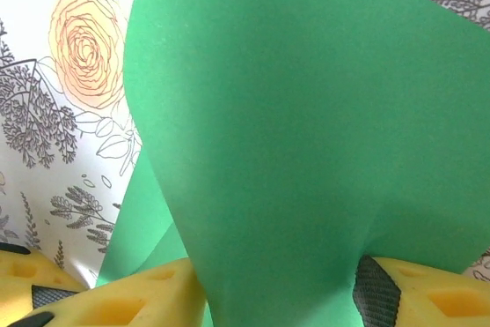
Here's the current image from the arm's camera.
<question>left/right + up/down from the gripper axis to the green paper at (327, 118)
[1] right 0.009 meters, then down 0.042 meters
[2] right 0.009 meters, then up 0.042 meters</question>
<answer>2</answer>
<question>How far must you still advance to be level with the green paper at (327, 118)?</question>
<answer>0.006 meters</answer>
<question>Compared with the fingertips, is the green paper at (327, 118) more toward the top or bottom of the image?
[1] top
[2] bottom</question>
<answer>1</answer>
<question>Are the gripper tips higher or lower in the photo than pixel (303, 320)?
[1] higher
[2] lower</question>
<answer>1</answer>
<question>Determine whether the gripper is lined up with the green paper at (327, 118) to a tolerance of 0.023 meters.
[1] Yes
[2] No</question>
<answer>2</answer>
